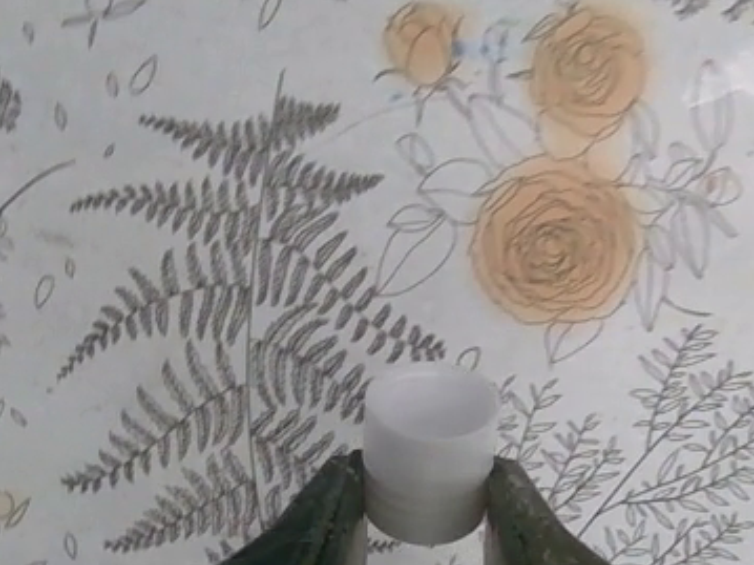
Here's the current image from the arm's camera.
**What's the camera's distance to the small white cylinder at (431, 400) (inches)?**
5 inches.

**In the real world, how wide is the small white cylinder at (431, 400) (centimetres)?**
2 centimetres.

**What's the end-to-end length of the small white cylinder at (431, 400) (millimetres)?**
27 millimetres.

